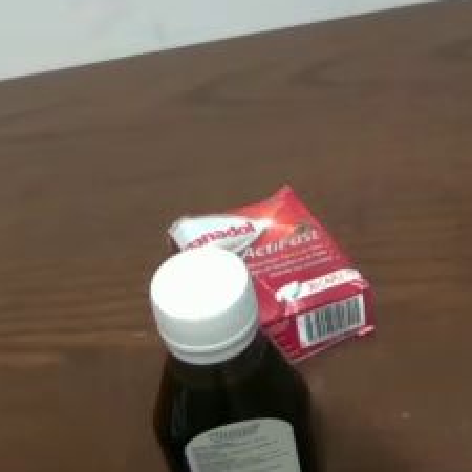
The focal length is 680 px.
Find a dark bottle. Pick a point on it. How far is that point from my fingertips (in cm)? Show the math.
Where the fingertips would meet: at (190, 408), depth ≈ 9.5 cm
Dark bottle: at (231, 403), depth ≈ 20.6 cm
Forward = object depth − fingertip depth = 20.6 − 9.5 = 11.1 cm
Right of the fingertips ≈ 1.1 cm
Down from the fingertips ≈ 3.8 cm
Straight-line distance = √(forward² + right² + down²) = √(11.1² + 1.1² + 3.8²) = 11.8 cm
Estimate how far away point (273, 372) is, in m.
0.213
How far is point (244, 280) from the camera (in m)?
0.197
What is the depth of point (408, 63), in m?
0.513
